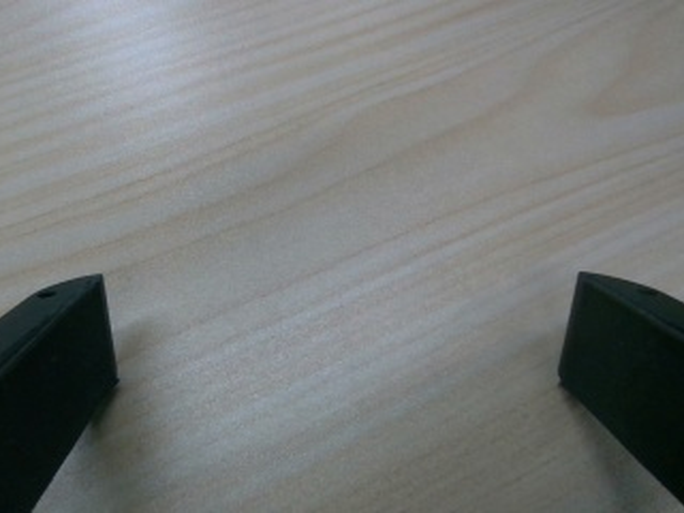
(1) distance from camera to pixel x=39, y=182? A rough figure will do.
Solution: 11 centimetres
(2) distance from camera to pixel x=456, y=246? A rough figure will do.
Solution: 12 centimetres
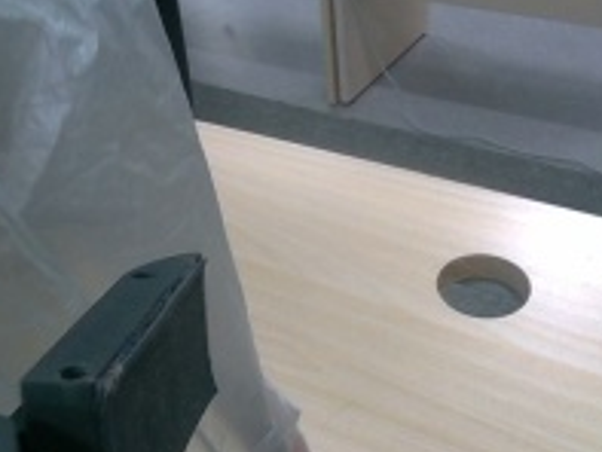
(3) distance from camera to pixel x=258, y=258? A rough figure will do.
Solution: 38 centimetres
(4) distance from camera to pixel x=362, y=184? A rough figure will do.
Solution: 42 centimetres
